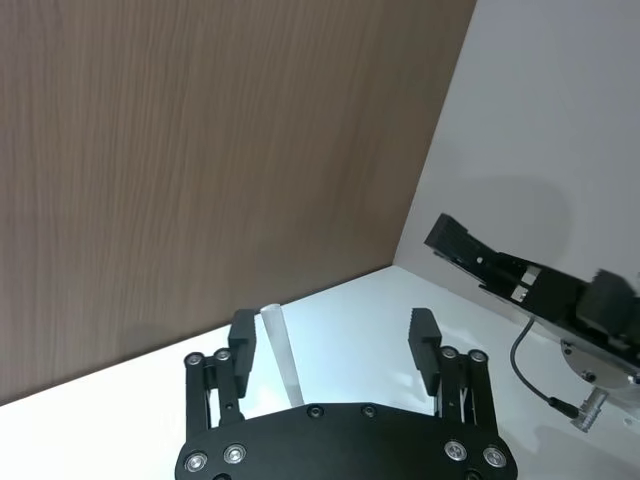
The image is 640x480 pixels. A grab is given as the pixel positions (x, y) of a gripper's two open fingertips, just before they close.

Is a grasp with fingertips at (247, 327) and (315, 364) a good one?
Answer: Yes

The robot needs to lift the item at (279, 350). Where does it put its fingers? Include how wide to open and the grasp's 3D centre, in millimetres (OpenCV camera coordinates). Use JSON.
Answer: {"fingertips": [[264, 332], [301, 357]], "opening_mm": 29, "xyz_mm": [-22, 61, 234]}

